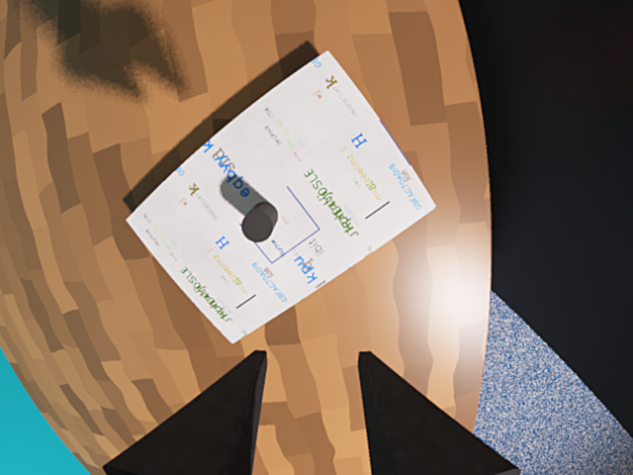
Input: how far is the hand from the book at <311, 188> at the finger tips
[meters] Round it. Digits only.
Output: 0.16
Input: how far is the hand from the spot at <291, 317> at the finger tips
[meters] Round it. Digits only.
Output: 0.20
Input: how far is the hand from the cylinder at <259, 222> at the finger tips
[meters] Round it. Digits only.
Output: 0.13
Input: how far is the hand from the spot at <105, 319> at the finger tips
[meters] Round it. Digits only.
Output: 0.31
